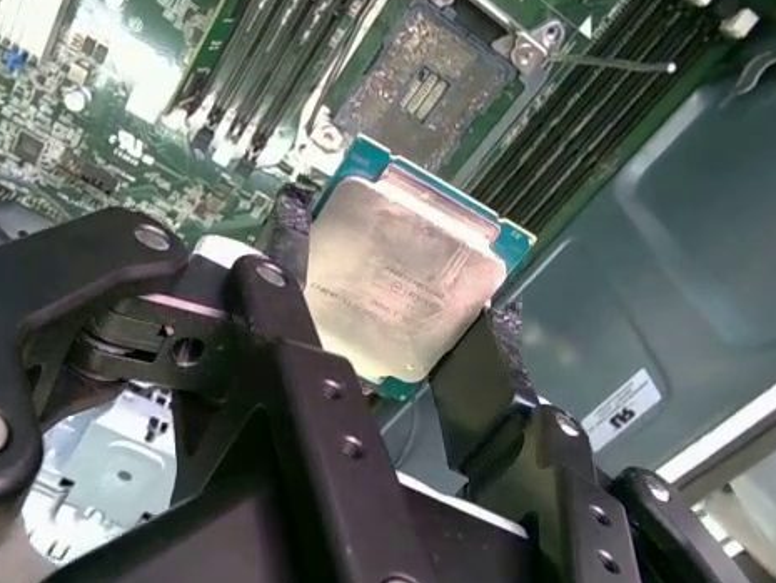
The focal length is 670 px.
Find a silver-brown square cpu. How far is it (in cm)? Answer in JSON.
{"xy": [404, 278], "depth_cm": 14.2}
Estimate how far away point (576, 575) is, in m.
0.079
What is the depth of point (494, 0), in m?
0.250
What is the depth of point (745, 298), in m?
0.200
